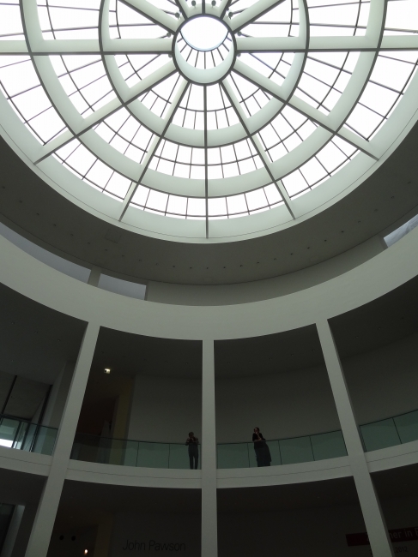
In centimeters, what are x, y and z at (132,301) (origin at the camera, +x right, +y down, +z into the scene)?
(-361, 107, 1959)

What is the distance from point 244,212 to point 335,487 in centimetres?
1482

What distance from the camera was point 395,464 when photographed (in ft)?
44.3

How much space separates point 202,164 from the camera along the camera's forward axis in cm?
2270

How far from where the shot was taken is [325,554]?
17.2m

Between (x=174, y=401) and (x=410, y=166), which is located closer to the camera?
(x=410, y=166)

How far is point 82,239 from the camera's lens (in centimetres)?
2233

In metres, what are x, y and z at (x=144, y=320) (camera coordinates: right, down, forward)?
(-2.99, 1.97, 19.27)

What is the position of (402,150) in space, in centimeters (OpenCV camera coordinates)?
(834, -554, 1792)

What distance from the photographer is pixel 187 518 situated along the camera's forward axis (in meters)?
18.7

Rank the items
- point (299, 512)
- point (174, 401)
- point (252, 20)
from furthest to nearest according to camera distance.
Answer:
point (174, 401), point (299, 512), point (252, 20)

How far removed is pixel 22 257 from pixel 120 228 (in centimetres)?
569

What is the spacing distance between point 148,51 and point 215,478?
53.5 feet

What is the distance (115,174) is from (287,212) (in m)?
9.52

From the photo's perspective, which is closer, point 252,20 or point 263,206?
point 252,20

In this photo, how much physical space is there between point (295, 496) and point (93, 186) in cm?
1760

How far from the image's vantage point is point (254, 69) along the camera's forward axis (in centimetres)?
1784

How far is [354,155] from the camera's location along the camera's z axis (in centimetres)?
2109

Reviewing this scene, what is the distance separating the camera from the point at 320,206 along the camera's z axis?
21.2 meters

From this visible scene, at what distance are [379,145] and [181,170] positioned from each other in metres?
10.1

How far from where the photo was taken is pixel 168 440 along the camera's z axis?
69.6ft

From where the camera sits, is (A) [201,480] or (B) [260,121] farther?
(B) [260,121]

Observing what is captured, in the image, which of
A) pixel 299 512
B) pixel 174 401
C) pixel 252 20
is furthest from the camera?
pixel 174 401
